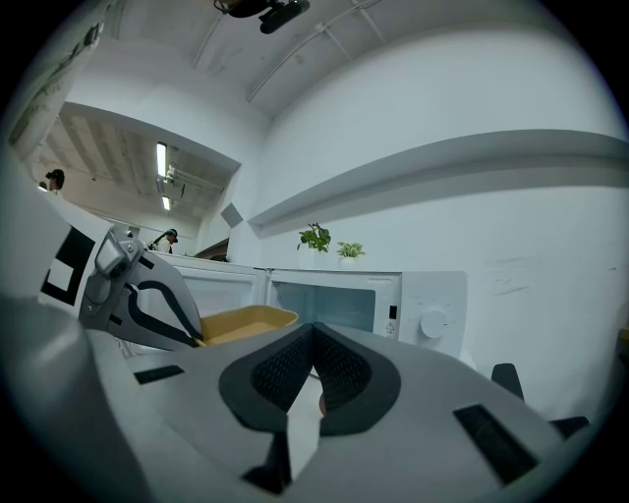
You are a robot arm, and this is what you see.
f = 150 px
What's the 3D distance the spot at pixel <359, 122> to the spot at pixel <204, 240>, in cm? Taking depth into account, the spot at pixel <359, 122> and the spot at pixel <204, 240> are 414 centimetres apart.
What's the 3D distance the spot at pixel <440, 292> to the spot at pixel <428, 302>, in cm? Taking depth into account, the spot at pixel <440, 292> and the spot at pixel <428, 302> are 2 centimetres apart.
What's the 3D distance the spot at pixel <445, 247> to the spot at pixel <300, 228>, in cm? Taking depth into account, the spot at pixel <445, 247> and the spot at pixel <300, 228> are 83 centimetres apart.
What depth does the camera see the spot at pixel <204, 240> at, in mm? From the lens, the spot at pixel <204, 240> is about 3354 millimetres away.
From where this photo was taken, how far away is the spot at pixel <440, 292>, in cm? From the viewpoint of this photo, the spot at pixel <440, 292> is 16 centimetres away.
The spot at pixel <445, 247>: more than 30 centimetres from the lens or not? yes
